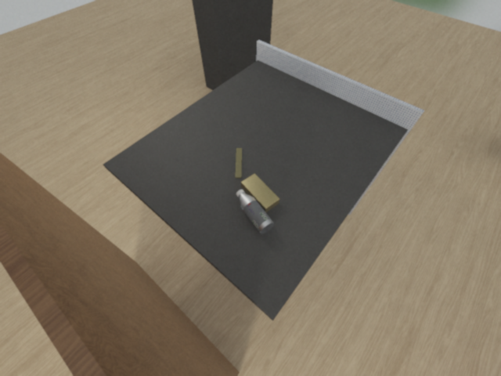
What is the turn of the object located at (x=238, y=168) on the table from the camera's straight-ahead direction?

0°

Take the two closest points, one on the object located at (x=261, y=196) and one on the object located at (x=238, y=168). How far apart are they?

3 cm

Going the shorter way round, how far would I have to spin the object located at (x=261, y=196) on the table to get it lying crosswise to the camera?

52°

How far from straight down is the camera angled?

33°

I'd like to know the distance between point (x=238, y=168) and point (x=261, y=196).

17 cm

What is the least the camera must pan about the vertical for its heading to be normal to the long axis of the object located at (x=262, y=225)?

56°

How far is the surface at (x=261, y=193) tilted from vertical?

90°

